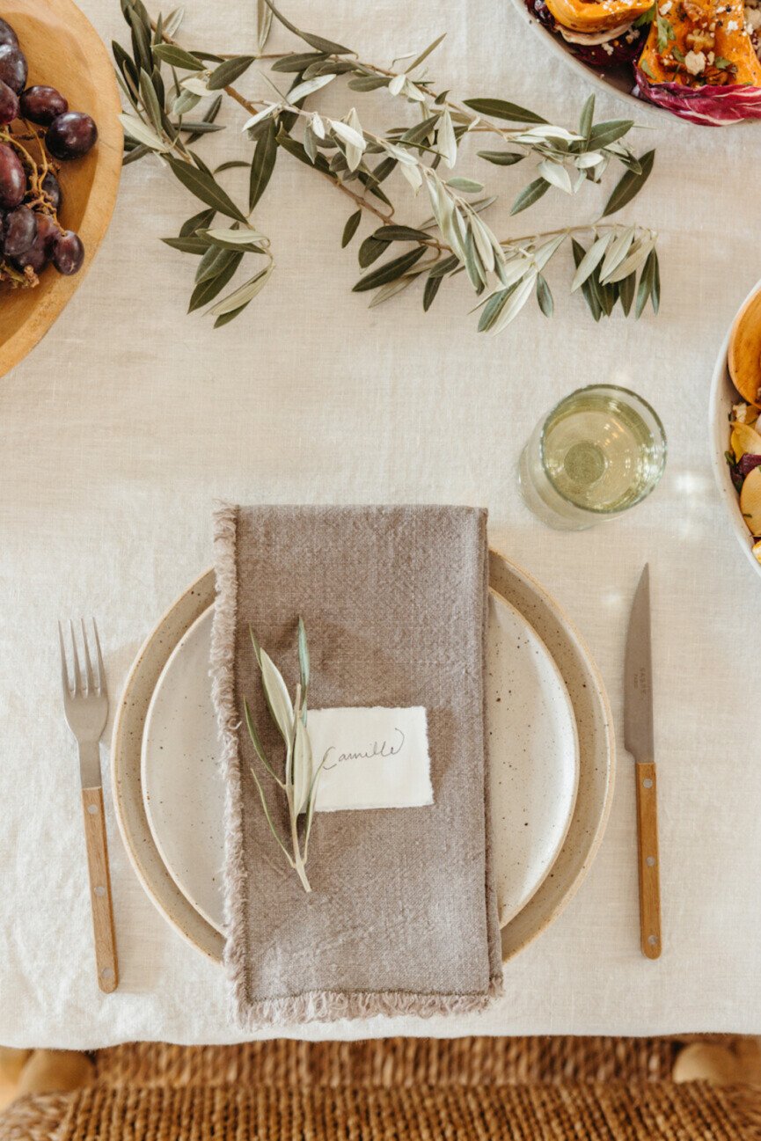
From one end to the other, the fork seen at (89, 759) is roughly 8.2 in.
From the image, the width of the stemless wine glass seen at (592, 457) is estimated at 2.8 in.
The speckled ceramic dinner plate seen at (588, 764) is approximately 10.5 in in width.
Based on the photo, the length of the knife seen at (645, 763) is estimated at 8.7 in.
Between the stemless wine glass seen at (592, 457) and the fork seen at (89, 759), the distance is 12.9 in.
